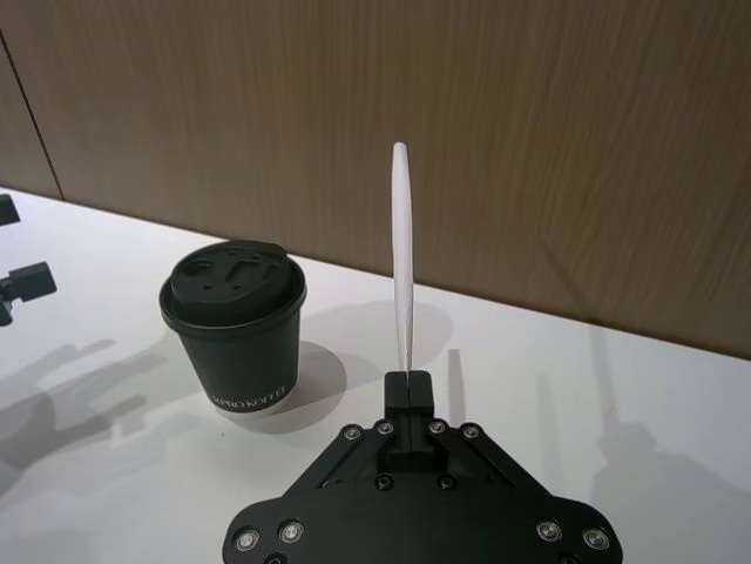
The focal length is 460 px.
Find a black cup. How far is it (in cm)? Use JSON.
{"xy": [232, 296], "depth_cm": 26.1}
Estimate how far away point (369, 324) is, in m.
0.41
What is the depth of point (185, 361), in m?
0.37
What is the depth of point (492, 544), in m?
0.10
